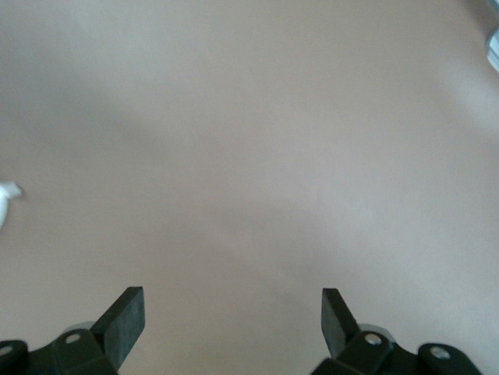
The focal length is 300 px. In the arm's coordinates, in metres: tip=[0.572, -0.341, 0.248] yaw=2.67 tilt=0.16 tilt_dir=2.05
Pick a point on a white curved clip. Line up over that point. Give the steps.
White curved clip: at (9, 189)
Going straight down, the gripper lands at: (220, 204)
Error right in the image: about -0.255 m
Error up in the image: about 0.033 m
Image right, in the arm's axes = (cos(yaw), sin(yaw)) = (cos(2.67), sin(2.67)) = (-0.891, 0.454)
Image up, in the arm's axes = (-sin(yaw), cos(yaw)) = (-0.454, -0.891)
Move = error right * image right + error up * image up = -0.255 * (-0.891, 0.454) + 0.033 * (-0.454, -0.891) = (0.212, -0.145) m
Target = tip + move = (0.572, -0.341) + (0.212, -0.145) = (0.784, -0.486) m
Length of the move = sqrt(0.212^2 + (-0.145)^2) = 0.257 m
Lined up to begin with (within 0.02 m)? 0.257 >= 0.02, so no
